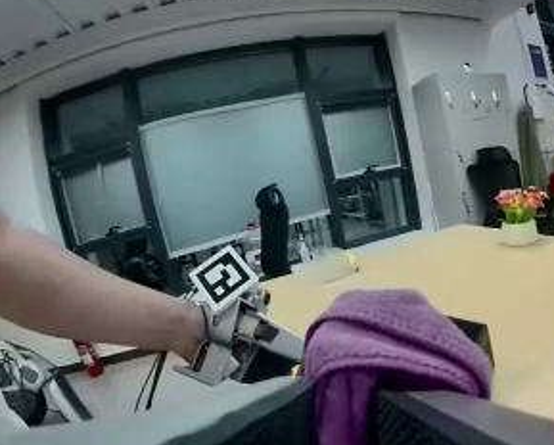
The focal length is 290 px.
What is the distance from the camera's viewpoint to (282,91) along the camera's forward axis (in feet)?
8.975

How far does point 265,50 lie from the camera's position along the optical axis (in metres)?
2.655

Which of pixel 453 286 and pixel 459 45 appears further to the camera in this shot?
pixel 459 45

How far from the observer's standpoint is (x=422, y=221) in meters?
2.747

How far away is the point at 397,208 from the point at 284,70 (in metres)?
1.823

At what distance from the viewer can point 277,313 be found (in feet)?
2.582

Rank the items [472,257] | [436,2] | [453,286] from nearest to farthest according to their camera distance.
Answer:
1. [453,286]
2. [472,257]
3. [436,2]

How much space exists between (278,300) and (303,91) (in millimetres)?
2387

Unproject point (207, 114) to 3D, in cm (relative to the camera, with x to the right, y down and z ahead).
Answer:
(-64.9, -98.4, 266.4)

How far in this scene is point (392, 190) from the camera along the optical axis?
2905 mm

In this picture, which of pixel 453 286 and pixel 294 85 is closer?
pixel 453 286

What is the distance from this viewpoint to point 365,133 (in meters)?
2.809

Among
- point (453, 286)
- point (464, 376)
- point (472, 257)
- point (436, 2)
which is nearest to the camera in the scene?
point (464, 376)

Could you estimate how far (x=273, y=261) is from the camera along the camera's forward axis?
6.245 feet

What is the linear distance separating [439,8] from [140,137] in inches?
124.31

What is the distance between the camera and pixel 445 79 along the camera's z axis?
6.627 ft

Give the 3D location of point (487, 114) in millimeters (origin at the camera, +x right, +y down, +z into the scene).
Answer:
(1787, -1001, 2061)

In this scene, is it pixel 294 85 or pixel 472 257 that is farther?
pixel 294 85

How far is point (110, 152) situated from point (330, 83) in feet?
7.106

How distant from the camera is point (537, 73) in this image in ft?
8.166

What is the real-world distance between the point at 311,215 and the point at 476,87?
75.57 inches

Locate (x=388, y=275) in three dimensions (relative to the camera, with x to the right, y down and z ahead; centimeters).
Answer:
(33.3, 16.0, 82.8)

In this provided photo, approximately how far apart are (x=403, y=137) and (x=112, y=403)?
11.174ft
